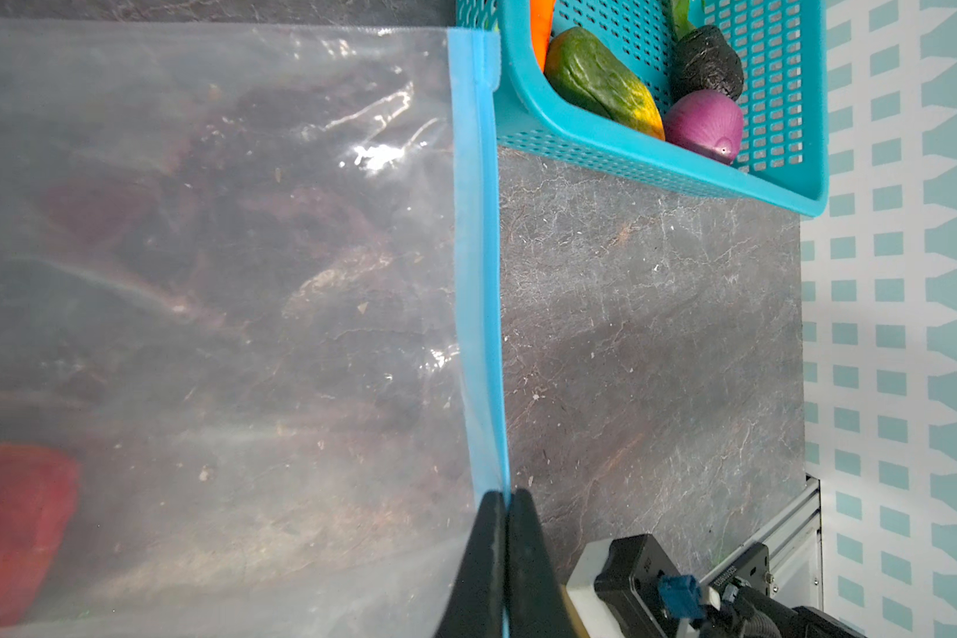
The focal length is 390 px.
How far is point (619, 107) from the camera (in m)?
0.267
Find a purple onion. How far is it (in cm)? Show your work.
Pixel: (703, 122)
Opposite edges: (670, 108), (742, 135)
Size in pixels = sqrt((742 - 670)^2 + (135 - 108)^2) = 77 px
Actual size ≈ 6.3 cm
Depth = focal length * actual size / size in pixels = 390 * 6.3 / 77 = 31.9 cm
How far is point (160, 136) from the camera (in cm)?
16.4
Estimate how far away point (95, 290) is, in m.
0.152
